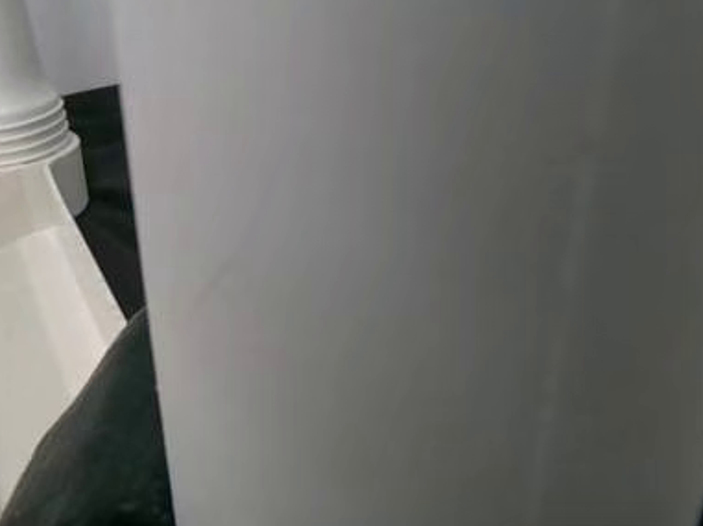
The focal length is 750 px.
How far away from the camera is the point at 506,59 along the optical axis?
4.3 cm

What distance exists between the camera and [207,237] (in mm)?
53

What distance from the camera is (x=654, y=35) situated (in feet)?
0.141

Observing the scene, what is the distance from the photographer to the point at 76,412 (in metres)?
0.067

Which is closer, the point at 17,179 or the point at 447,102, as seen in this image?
the point at 447,102

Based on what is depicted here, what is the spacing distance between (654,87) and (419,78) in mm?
14

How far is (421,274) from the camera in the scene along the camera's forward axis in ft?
0.159

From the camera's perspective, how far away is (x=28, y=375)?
27.7cm

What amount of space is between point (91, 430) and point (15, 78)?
39.1 centimetres

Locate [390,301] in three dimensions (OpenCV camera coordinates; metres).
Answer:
(0.002, 0.002, 0.049)

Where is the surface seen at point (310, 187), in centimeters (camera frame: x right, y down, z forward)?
(-0.3, -0.5, 4.7)

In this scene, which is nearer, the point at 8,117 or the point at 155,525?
the point at 155,525

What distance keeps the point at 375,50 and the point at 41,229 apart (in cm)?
38.5

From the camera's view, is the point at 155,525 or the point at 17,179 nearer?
the point at 155,525

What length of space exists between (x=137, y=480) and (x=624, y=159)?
43mm

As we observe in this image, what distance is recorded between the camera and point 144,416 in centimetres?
6.4

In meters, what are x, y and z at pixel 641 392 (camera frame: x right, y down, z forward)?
(0.021, 0.009, 0.056)

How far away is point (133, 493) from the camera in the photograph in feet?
0.193

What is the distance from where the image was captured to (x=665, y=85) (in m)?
0.045
